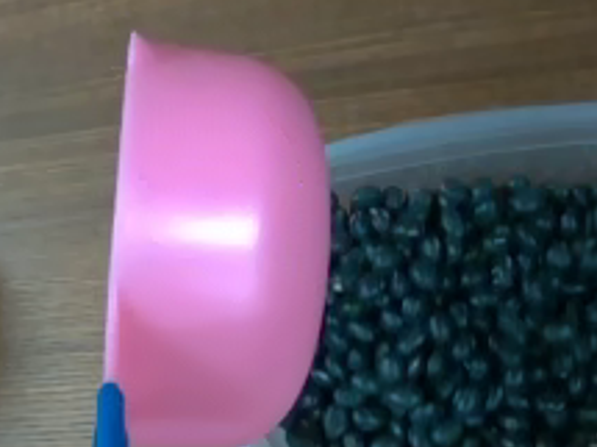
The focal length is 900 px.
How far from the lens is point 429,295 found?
0.290 meters

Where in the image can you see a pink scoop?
(204, 259)

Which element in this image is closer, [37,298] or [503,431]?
[503,431]

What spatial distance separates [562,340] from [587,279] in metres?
0.022

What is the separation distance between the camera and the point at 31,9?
419 millimetres

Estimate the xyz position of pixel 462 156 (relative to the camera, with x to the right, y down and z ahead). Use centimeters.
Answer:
(4.9, -2.1, 29.6)

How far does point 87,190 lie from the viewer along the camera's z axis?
0.384m

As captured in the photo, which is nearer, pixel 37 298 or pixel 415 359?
pixel 415 359

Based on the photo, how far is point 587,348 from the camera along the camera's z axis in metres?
0.289

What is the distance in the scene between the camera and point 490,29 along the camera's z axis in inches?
14.96

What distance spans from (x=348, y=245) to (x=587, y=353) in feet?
0.254

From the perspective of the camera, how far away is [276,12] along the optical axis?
39.8 centimetres

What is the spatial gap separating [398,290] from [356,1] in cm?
15.4

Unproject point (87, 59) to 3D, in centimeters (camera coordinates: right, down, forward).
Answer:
(-9.7, -7.5, 40.5)

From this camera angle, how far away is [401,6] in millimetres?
389

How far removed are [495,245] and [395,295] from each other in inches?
1.36

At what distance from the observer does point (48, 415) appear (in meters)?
0.355
